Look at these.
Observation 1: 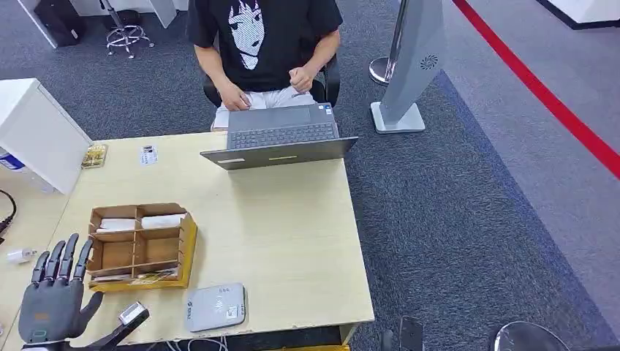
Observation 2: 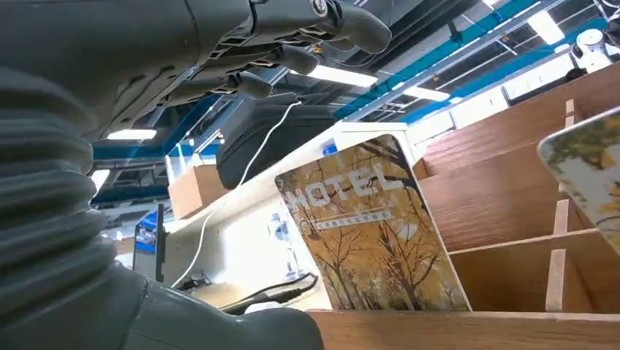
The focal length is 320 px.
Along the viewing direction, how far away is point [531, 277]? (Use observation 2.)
9.2 centimetres
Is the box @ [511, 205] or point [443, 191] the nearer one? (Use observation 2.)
the box @ [511, 205]
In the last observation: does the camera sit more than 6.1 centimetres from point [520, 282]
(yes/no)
yes
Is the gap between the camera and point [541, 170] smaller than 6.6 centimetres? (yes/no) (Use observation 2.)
no
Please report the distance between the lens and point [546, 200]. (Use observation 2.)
14.4 centimetres
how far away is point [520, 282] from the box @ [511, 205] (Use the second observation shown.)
7.2 centimetres
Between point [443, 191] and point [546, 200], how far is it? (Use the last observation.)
4.9 centimetres
